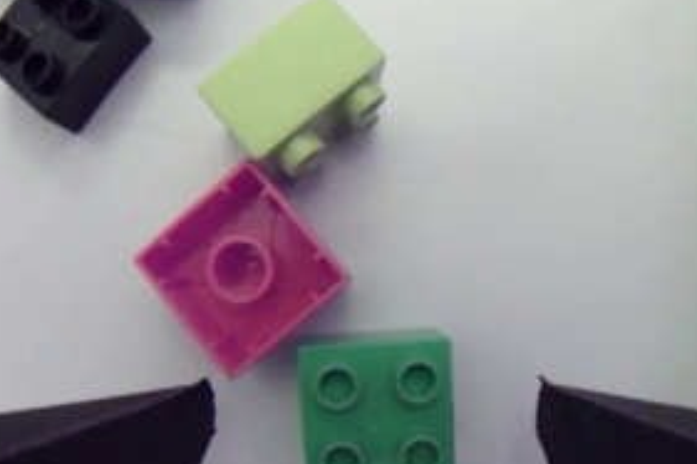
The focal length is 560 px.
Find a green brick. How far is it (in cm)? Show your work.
Position in the image: (378, 423)
Edges: (302, 416), (452, 403)
Apparent span = √((452 - 302)² + (416 - 403)²) = 151 px
Real span ≈ 3.1 cm
Distance from the camera = focal length · real span / apparent span = 560 · 3.1 / 151 = 11.5 cm
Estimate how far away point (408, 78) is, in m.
0.133
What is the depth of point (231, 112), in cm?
9.9
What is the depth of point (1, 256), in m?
0.125
